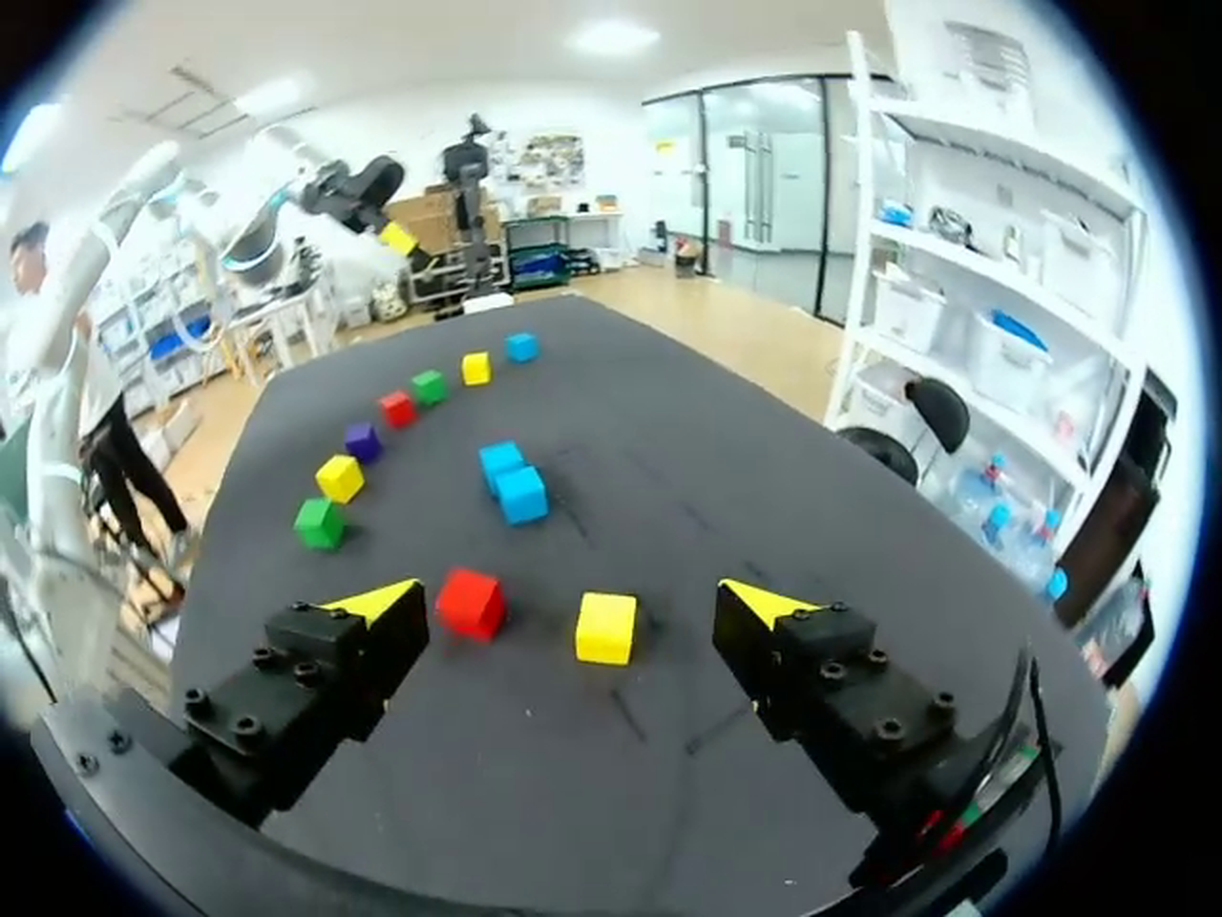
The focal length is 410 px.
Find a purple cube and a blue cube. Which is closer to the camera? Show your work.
Purple cube: pixel (363, 444), depth ≈ 36.6 cm
Blue cube: pixel (520, 488), depth ≈ 29.6 cm
Compare the depths: 29.6 < 36.6
Answer: blue cube
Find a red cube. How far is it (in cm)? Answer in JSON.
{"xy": [468, 602], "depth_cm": 21.3}
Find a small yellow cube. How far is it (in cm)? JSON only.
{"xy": [478, 363], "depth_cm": 49.6}
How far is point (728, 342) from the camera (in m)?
2.545
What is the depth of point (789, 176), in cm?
272.2
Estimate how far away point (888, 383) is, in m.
1.243
